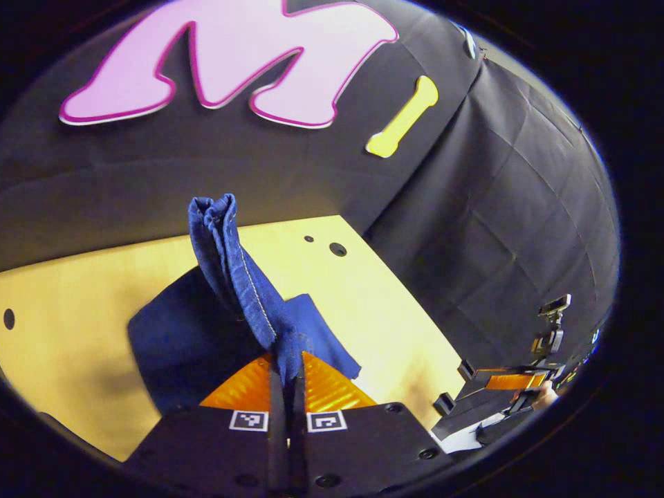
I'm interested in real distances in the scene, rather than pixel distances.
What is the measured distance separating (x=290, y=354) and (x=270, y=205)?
1.324 feet

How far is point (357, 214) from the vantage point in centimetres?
78.9

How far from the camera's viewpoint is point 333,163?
1.406ft

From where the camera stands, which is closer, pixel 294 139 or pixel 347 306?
pixel 294 139

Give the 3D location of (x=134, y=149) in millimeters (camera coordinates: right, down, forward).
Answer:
(-217, -136, 152)

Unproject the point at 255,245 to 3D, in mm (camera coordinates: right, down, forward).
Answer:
(-172, -10, 479)

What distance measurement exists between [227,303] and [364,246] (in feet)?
2.002

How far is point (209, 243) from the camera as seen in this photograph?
0.115 metres

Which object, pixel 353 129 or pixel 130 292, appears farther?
pixel 353 129

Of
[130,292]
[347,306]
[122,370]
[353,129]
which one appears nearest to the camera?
[122,370]

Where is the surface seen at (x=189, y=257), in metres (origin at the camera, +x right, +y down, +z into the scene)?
(-0.279, 0.019, 0.369)

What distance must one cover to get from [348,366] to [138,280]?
16.49 inches

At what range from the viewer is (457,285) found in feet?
2.772

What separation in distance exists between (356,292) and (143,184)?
1.679 ft

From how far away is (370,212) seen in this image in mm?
827

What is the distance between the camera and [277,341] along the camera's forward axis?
0.120 m

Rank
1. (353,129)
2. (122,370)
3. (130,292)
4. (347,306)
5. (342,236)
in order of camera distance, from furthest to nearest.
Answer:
1. (342,236)
2. (347,306)
3. (353,129)
4. (130,292)
5. (122,370)

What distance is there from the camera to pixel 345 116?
31.7 centimetres

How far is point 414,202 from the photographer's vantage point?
2.733ft

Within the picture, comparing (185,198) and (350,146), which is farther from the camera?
(350,146)

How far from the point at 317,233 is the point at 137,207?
0.470 meters

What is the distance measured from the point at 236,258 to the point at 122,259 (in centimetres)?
37.0

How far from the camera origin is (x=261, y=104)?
210 millimetres
